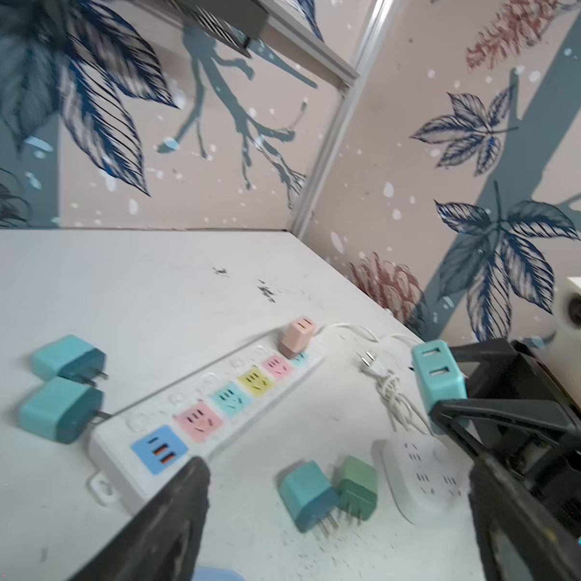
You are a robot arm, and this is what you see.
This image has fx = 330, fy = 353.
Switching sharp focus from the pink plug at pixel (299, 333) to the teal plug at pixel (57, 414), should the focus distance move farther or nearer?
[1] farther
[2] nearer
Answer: [2] nearer
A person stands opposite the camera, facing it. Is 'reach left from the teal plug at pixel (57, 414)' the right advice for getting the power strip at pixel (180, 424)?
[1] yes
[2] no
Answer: [1] yes
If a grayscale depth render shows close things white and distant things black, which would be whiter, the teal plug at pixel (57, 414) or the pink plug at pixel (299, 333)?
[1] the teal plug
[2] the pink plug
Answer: [1] the teal plug
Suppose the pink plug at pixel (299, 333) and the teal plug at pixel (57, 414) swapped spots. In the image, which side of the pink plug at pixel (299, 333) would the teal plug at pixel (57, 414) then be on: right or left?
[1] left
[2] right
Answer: [2] right
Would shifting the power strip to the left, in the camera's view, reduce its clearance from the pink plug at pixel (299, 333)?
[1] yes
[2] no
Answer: [2] no
